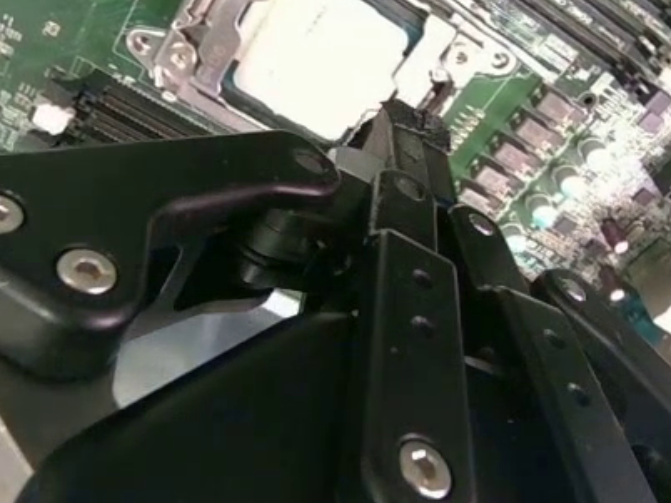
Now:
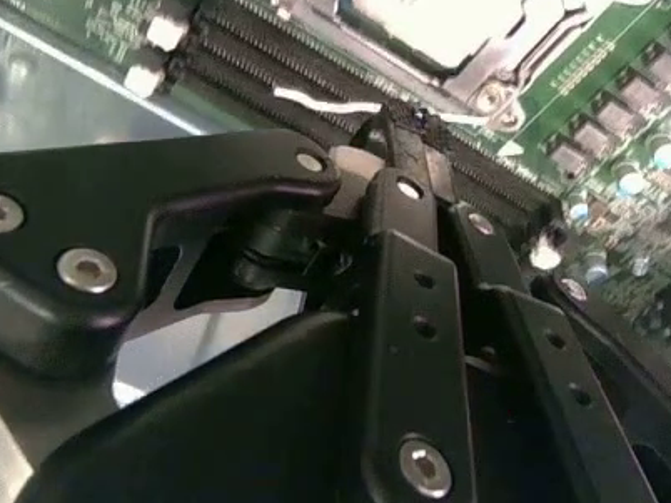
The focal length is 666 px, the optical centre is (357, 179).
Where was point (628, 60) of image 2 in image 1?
[498, 127]
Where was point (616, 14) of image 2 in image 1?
[481, 84]
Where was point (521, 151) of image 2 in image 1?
hidden
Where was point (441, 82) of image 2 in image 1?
hidden
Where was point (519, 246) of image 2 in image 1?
hidden
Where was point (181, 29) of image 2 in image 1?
[67, 113]
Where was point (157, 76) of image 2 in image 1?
hidden
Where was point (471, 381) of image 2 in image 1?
on the gripper
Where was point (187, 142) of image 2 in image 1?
on the gripper
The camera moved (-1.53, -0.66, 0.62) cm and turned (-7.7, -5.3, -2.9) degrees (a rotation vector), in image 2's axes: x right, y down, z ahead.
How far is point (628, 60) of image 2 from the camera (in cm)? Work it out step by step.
Match in image 1: (498, 127)
Lens distortion: small
Without the rotation = (498, 127) rotated by (7.7, 5.3, 2.9) degrees = (572, 42)
Shift in x = 572 - 628 = -56 px
Pixels from centre = 572 - 357 = 215 px
Depth = (focal length × move right - pixels from centre × move ahead) / shift = (666 × (-1.53) - 215 × 0.62) / (-56) = (-1018.98 - 133.3) / (-56) = -1152.28 / (-56) = 20.6 cm
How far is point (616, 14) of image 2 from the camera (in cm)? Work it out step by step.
Match in image 1: (481, 84)
Lens distortion: small
Without the rotation = (481, 84) rotated by (7.7, 5.3, 2.9) degrees = (558, -5)
Shift in x = 558 - 616 = -58 px
Pixels from centre = 558 - 357 = 201 px
Depth = (focal length × move right - pixels from centre × move ahead) / shift = (666 × (-1.53) - 201 × 0.62) / (-58) = (-1018.98 - 124.62) / (-58) = -1143.6 / (-58) = 19.7 cm
